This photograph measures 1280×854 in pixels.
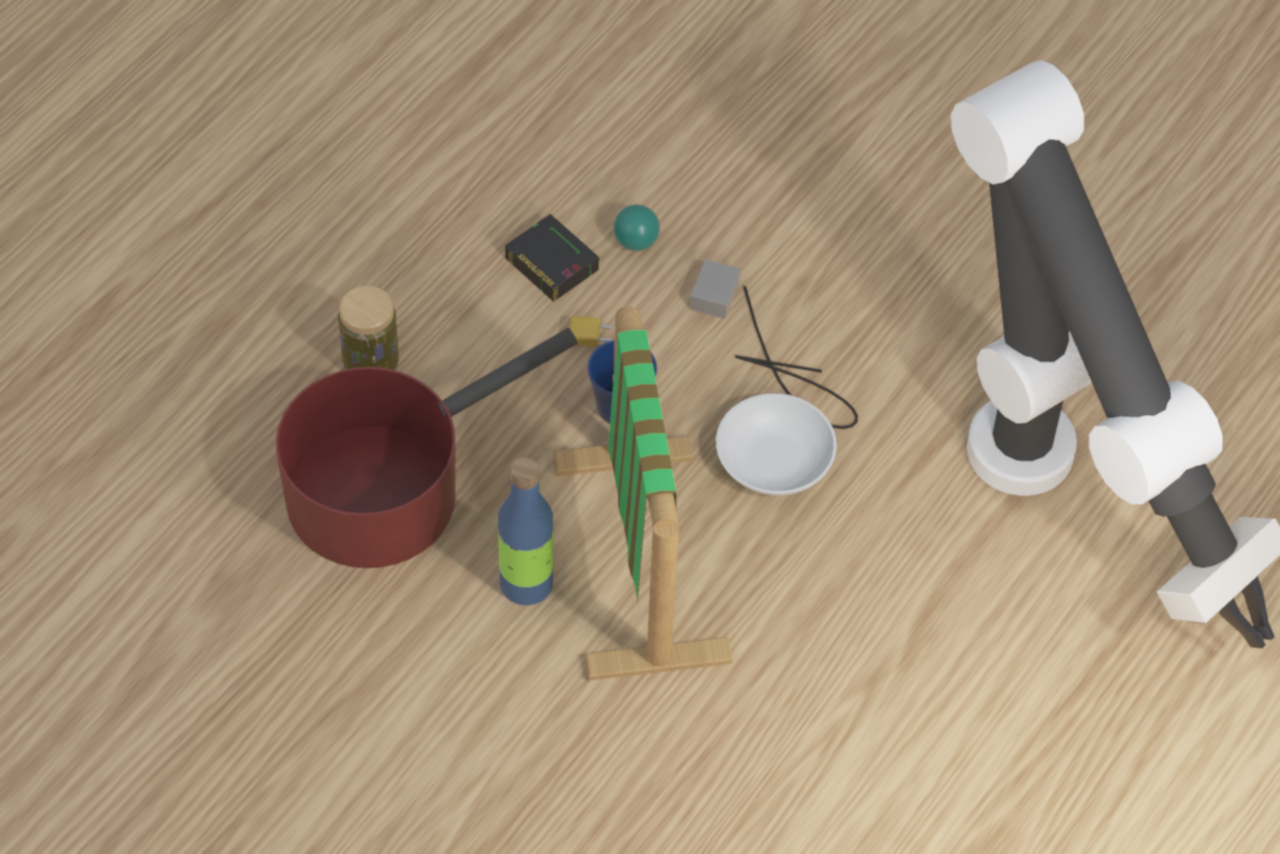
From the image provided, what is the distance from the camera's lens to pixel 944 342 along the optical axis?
12.178 feet

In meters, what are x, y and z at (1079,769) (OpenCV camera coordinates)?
(0.478, 0.372, 3.392)

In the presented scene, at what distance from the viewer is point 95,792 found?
334.9cm

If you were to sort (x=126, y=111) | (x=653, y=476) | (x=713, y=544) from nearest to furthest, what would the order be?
1. (x=653, y=476)
2. (x=713, y=544)
3. (x=126, y=111)

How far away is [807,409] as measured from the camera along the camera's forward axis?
361.6 centimetres

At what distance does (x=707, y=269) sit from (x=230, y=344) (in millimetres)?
573

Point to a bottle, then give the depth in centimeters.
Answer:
[525,538], 337.8 centimeters

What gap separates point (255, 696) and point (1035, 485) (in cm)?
91.6

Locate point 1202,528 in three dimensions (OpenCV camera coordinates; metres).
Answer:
(0.591, 0.107, 3.281)

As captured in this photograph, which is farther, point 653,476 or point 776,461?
point 776,461

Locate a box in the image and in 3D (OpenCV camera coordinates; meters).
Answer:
(552, 257), at (-0.105, -0.203, 3.736)

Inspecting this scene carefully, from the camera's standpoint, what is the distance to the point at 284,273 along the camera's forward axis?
374.8 cm

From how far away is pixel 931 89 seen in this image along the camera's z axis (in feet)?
12.91

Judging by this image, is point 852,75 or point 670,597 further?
point 852,75

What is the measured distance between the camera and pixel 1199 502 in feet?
10.71

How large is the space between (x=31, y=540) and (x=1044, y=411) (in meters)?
1.15

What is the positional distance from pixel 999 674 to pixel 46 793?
1047 millimetres

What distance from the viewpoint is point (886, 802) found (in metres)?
3.36

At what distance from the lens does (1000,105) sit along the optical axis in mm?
3213
